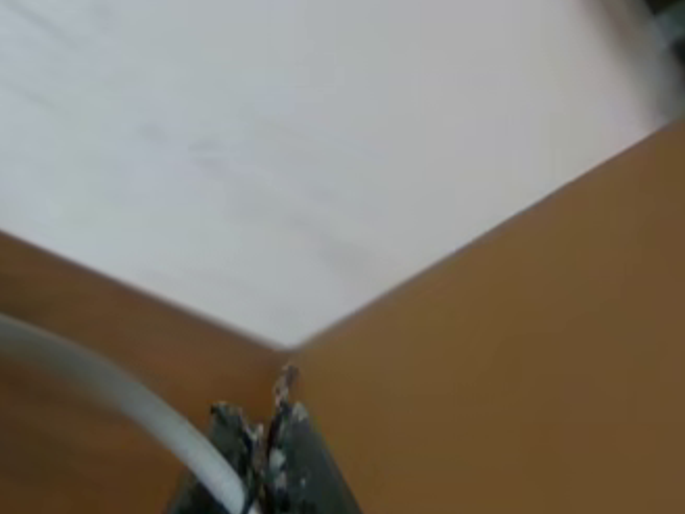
**Question:** Based on this photo, what's the distance between the surface at (299, 159) and the surface at (420, 427)? No need to be exact.
**Answer:** Just about 230 mm.

**Question:** Work out how far the surface at (531, 118) is from the camera's viewpoint. No need to be exact.
**Answer:** Roughly 466 mm.

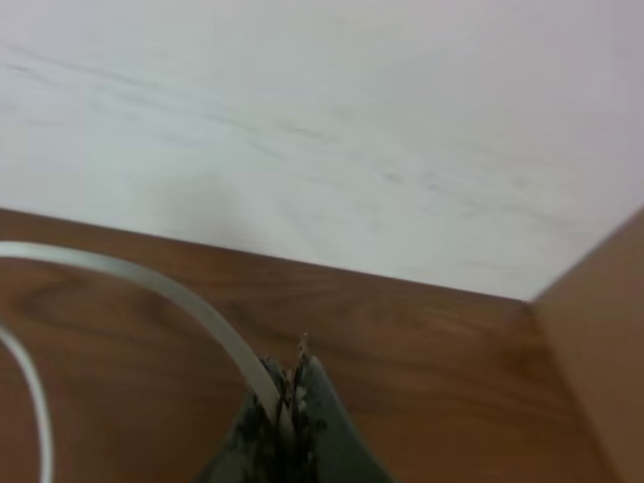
**Question:** Based on this photo, what's the distance between the surface at (282, 161) and the surface at (558, 200)? No need to be exact.
**Answer:** Just about 283 mm.

**Question:** Work out how far the surface at (439, 116) is from the camera's viewpoint. No need to be exact.
**Answer:** Roughly 363 mm.

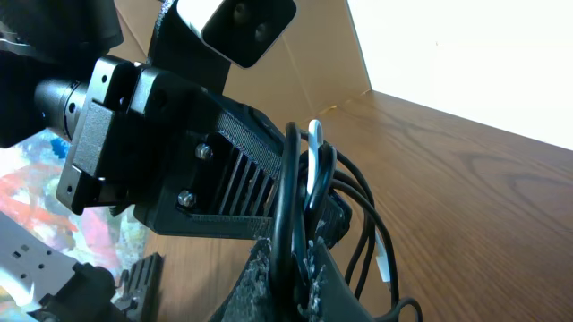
**Question:** Based on this photo, what's the distance between the surface at (389, 218) and the surface at (554, 75)? No need to be exact.
**Answer:** Just about 318 mm.

**Question:** Work out how far the surface at (554, 75) is from the camera's viewpoint. No need to be exact.
**Answer:** Roughly 421 mm.

